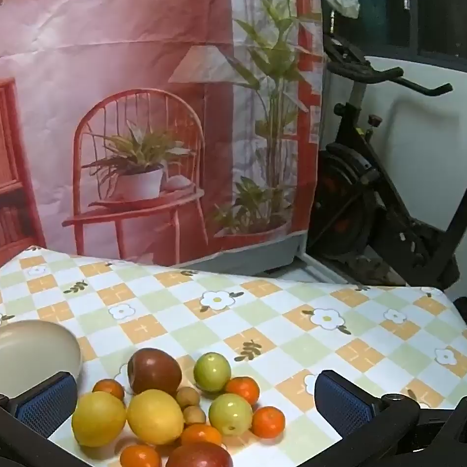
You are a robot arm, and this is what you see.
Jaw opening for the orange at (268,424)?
36 millimetres
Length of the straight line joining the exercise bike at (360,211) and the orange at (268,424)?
1204 millimetres
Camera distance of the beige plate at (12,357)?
483 millimetres
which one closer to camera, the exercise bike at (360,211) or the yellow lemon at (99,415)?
The yellow lemon
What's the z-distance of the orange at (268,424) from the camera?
369 millimetres
